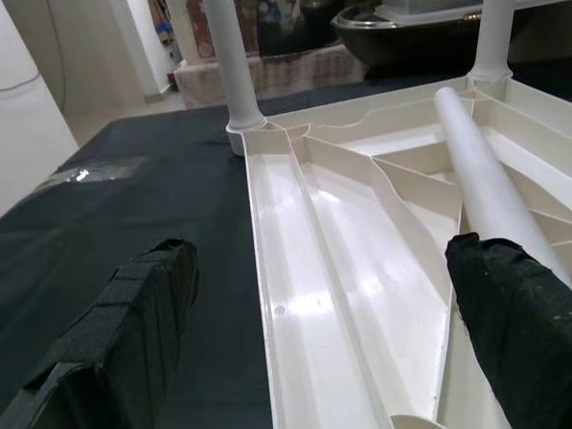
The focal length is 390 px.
Q1. When you look at this picture and think about how far things are from the camera, which would you say is nearer, the surface at (549, 357) or the surface at (384, 106)?
A1. Going with the surface at (549, 357).

Q2. I'd like the distance from the camera to the surface at (63, 346).
A2. The camera is 0.061 m from the surface at (63, 346).

Q3. Find the distance between the surface at (560, 385) and the camera.
A3. I'd estimate 0.063 m.

Q4. How much more distant than the surface at (344, 383) is the surface at (274, 309)?
A4. I'd say 0.050 m.

Q5. How far off is the surface at (244, 404) from whoever took this picture?
A5. About 0.230 m.

